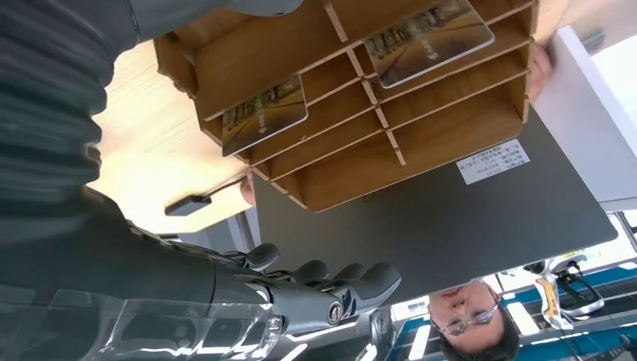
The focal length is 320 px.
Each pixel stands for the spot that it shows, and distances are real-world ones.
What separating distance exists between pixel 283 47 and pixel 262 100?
35 mm

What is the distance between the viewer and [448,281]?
1.084ft

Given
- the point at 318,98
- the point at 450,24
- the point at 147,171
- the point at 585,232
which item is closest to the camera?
the point at 450,24

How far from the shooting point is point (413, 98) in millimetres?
245

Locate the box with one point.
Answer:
[361,144]

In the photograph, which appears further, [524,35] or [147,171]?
[147,171]

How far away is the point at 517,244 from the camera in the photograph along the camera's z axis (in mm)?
316

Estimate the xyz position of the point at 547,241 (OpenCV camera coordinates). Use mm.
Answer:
(219, 53, 306)

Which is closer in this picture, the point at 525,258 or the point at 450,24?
the point at 450,24

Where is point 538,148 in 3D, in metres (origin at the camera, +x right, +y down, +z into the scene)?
(0.235, -0.038, 0.340)

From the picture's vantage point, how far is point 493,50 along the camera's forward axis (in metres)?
0.207

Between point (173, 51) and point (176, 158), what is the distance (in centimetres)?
23.9

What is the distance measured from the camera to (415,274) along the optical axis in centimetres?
34.7

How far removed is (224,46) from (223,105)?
0.043 metres

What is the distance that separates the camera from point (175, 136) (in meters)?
0.383

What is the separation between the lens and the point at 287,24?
0.202 meters

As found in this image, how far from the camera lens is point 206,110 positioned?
213 mm

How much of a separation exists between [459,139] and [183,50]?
0.750ft
